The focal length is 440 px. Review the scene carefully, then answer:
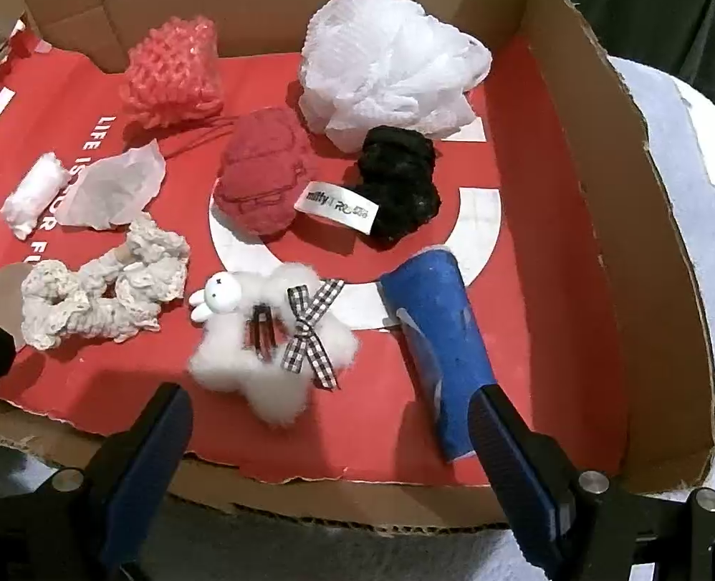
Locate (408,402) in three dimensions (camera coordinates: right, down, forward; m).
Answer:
(0.018, 0.040, 0.154)

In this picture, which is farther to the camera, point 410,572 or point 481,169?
point 481,169

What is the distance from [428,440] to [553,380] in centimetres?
5.2

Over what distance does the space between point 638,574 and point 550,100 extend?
0.715 ft

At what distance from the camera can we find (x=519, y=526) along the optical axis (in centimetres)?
7.9

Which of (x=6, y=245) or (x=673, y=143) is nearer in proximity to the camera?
(x=6, y=245)

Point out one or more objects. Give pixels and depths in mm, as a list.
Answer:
- white fluffy bunny clip (271,344): 154 mm
- shallow cardboard box (647,219): 116 mm
- cream crochet scrunchie (102,291): 162 mm
- blue roll (443,341): 147 mm
- white bath pouf (389,65): 173 mm
- black scrunchie (400,183): 169 mm

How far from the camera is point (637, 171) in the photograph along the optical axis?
12.0cm

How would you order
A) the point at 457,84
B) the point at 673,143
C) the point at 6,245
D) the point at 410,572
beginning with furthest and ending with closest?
the point at 673,143
the point at 6,245
the point at 457,84
the point at 410,572

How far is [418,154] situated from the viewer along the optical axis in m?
0.17

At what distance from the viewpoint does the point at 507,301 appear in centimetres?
17.3

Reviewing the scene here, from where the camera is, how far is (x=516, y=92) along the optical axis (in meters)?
0.22

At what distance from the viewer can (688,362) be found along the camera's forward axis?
91mm

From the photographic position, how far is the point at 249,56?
0.27 m

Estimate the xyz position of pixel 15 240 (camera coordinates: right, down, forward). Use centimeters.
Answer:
(-19.6, -2.7, 19.8)

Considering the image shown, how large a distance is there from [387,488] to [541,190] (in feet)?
0.47

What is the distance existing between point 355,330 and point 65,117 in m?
0.25

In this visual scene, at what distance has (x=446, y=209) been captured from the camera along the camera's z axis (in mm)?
196
